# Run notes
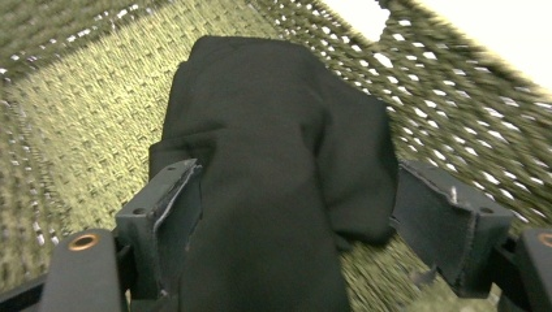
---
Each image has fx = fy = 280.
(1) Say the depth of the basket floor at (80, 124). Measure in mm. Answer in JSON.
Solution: {"result_mm": 265}
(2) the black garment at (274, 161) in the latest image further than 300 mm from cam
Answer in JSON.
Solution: {"result": false}
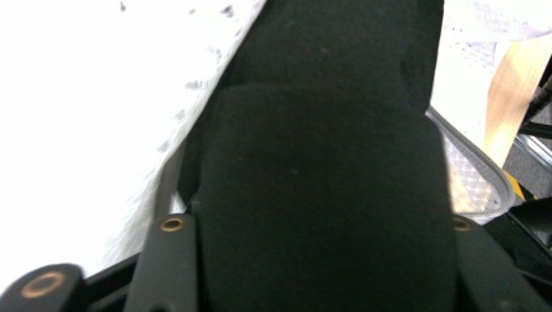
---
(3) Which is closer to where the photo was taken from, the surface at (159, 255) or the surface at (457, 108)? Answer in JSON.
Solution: {"result": "surface at (159, 255)"}
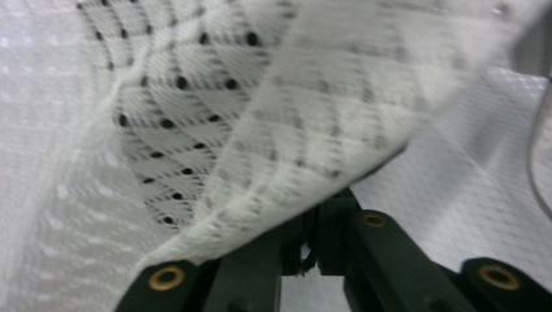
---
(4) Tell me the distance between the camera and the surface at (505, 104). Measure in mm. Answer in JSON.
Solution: {"result_mm": 184}
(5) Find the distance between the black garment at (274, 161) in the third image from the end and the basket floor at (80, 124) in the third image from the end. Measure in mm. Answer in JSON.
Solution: {"result_mm": 205}
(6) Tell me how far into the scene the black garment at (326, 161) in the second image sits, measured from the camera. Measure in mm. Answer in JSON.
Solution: {"result_mm": 65}
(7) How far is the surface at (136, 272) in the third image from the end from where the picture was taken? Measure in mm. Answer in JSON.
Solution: {"result_mm": 67}
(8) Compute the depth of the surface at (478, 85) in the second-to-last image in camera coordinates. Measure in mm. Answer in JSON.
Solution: {"result_mm": 199}
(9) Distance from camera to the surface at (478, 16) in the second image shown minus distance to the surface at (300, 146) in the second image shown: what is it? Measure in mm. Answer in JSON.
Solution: {"result_mm": 132}
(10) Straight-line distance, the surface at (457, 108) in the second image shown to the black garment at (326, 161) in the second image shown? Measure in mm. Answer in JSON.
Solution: {"result_mm": 173}
